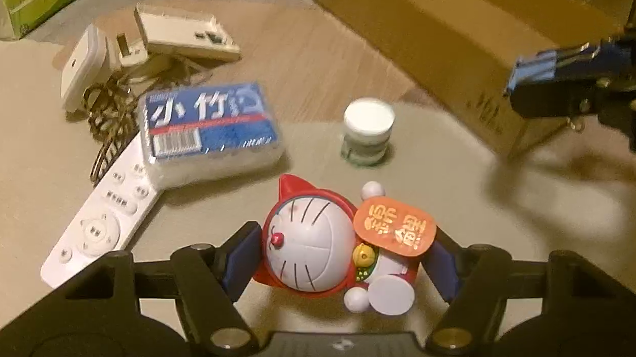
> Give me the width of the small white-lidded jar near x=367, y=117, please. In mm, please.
Something like 28 millimeters.
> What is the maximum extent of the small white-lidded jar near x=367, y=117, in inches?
About 1.7 inches.
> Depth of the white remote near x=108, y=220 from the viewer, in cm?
Around 18.5 centimeters.
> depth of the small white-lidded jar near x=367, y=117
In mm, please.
232 millimeters from the camera.
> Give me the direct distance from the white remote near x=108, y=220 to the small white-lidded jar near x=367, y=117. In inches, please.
About 6.6 inches, straight-line.
